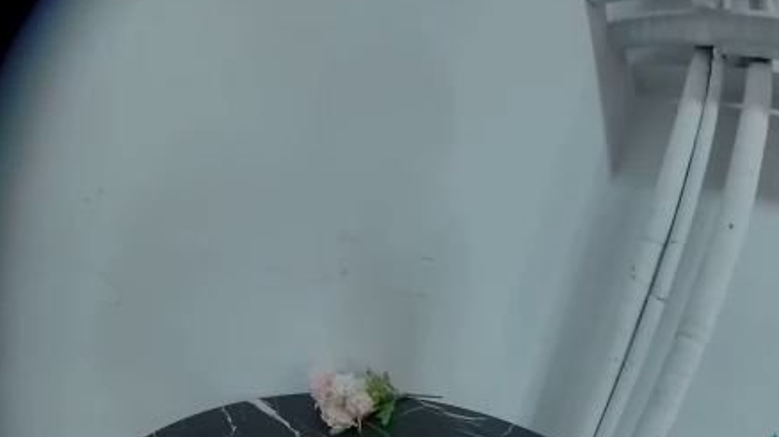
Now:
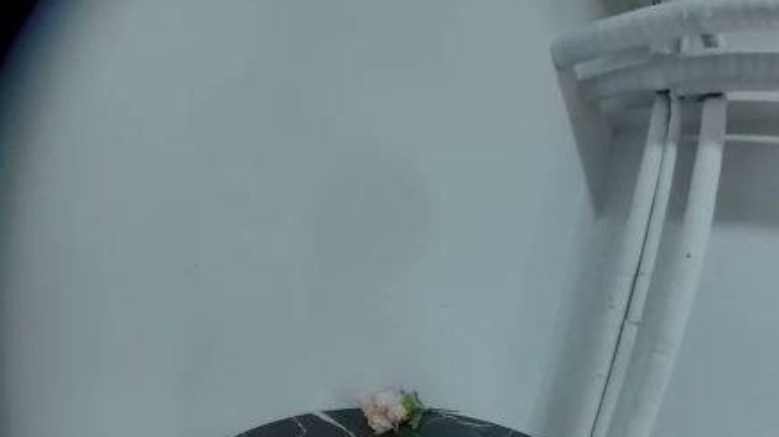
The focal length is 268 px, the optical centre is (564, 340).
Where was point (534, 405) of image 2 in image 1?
[526, 392]
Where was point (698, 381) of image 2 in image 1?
[717, 371]
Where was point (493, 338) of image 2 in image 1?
[488, 307]
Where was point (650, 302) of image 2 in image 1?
[680, 278]
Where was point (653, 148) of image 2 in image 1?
[691, 106]
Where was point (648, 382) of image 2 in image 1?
[673, 372]
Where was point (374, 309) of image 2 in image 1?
[333, 258]
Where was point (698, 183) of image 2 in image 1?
[743, 150]
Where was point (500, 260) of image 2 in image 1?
[504, 209]
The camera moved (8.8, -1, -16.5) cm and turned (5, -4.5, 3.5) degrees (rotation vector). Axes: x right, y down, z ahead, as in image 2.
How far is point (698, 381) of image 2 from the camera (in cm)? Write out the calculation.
Same point in image 1: (717, 371)
Lens distortion: too large to triangulate
Estimated depth ≈ 96.3 cm
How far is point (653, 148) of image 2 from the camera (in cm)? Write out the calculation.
Same point in image 1: (691, 106)
Lens distortion: too large to triangulate
Estimated depth ≈ 86.8 cm
